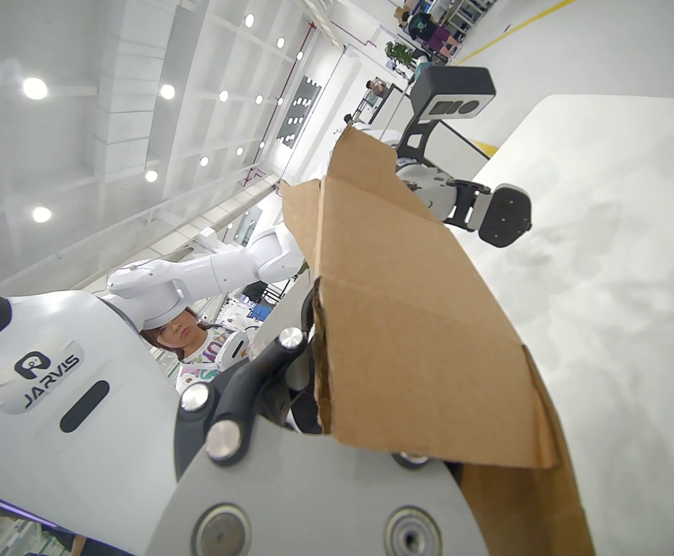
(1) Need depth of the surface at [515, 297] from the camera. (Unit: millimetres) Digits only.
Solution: 297
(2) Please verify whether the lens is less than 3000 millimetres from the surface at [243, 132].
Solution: no
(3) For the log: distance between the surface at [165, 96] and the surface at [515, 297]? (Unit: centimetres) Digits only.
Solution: 567.0
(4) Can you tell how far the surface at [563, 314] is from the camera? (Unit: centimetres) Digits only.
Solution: 23.6
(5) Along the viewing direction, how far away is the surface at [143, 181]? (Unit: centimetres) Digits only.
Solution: 448.5
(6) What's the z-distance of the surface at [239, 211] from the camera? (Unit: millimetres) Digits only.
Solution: 6241
